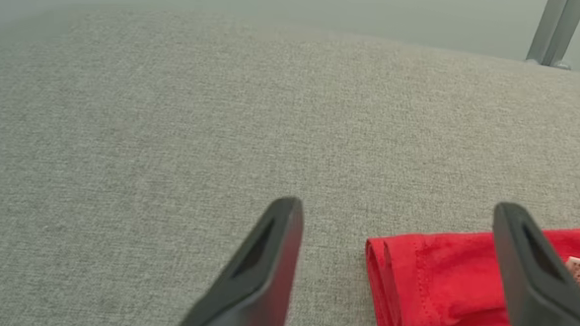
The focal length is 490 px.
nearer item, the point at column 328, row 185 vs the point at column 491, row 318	point at column 491, row 318
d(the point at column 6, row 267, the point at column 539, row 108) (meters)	0.35
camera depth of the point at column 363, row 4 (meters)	0.74
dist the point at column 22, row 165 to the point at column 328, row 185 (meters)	0.16
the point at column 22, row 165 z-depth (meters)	0.28
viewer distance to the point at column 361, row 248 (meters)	0.23
